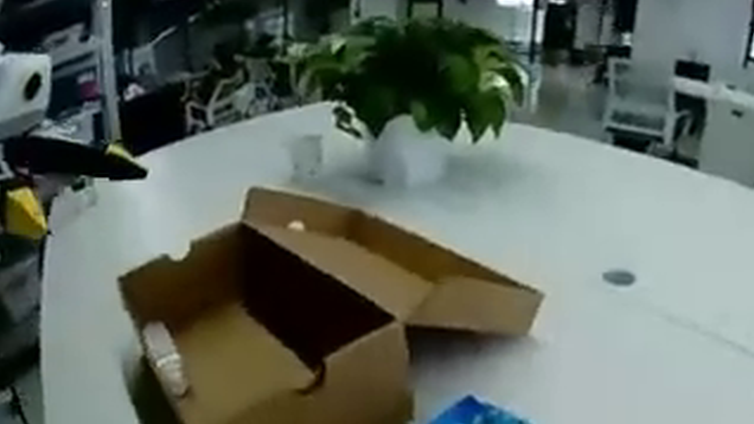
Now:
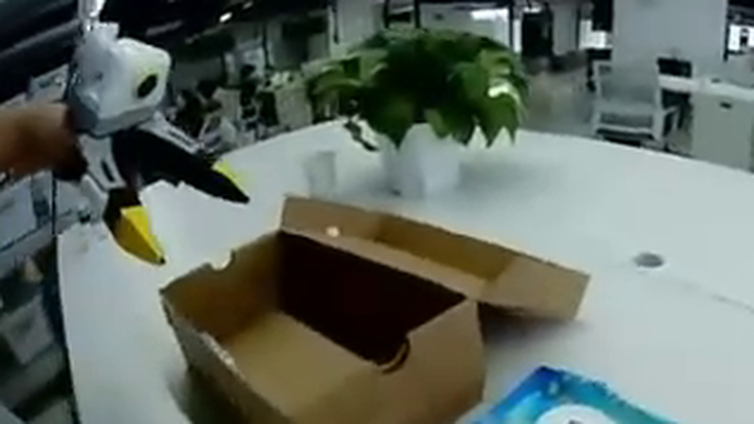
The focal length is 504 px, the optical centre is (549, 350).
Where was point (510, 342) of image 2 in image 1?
[458, 357]
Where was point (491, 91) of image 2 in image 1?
[482, 85]
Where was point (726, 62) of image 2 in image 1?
[745, 70]
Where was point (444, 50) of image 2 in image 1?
[438, 41]
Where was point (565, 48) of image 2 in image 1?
[586, 42]
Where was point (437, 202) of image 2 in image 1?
[418, 195]
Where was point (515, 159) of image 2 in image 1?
[504, 156]
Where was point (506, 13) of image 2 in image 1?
[531, 1]
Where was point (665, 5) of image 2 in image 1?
[688, 8]
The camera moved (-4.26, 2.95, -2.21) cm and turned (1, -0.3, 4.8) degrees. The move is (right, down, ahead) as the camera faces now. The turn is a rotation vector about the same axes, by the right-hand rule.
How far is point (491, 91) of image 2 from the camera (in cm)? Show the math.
In image 1: (482, 85)
Lens distortion: too large to triangulate
Estimated depth ≈ 73.5 cm
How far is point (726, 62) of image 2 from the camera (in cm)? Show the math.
In image 1: (745, 70)
Lens distortion: too large to triangulate
Estimated depth ≈ 457.4 cm
